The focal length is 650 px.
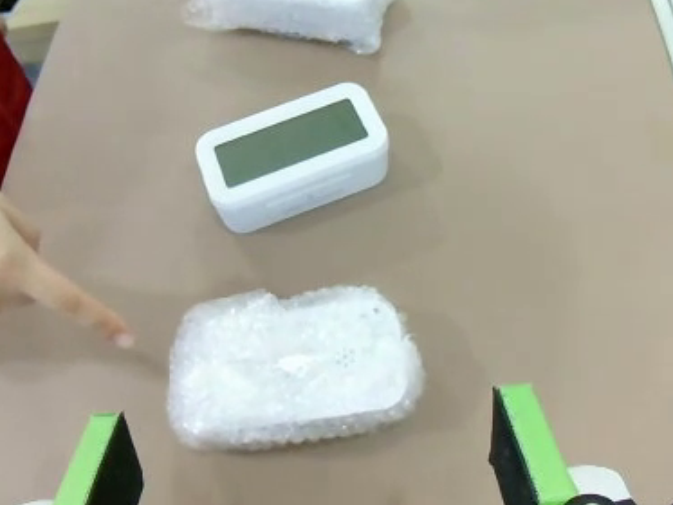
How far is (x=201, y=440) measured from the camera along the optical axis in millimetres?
372

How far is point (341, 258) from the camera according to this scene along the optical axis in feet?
1.569

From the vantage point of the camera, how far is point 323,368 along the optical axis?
38.4 centimetres

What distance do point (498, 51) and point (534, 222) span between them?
169mm

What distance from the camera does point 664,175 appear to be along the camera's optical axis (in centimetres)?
48.9

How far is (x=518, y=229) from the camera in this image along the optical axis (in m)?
0.478

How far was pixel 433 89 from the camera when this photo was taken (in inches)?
21.05

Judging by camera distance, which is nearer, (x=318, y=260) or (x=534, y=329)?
(x=534, y=329)

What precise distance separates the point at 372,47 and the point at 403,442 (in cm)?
32.2

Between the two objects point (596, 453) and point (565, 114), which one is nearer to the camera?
point (596, 453)

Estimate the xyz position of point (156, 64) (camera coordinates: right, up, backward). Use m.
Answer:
(-0.165, 0.173, -0.569)

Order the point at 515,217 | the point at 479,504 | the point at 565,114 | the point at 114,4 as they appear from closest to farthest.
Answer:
the point at 479,504
the point at 515,217
the point at 565,114
the point at 114,4

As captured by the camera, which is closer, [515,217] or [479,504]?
[479,504]

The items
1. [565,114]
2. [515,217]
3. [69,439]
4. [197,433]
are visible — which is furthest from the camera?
[565,114]

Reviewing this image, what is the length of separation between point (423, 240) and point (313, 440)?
0.165 meters

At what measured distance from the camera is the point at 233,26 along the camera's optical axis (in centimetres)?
56.3

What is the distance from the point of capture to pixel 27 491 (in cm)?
41.9

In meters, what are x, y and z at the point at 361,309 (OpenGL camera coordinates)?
(0.016, -0.035, -0.401)

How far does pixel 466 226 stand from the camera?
48.2cm

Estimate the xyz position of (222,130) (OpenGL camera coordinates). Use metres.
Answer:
(-0.084, 0.091, -0.477)

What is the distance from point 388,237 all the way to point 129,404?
225mm

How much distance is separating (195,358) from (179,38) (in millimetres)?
335

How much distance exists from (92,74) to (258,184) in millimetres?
240
